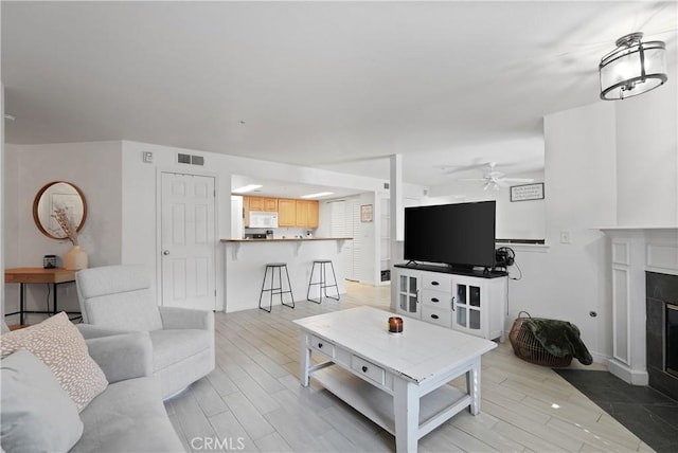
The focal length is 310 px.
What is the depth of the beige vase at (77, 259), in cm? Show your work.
Edges: (76, 245), (76, 270)
Physical size ~ 31.3 cm
Apparent size = 270 - 245 = 25 px
Distance = focal length * physical size / apparent size = 310 * 31.3 / 25 = 388.1 cm
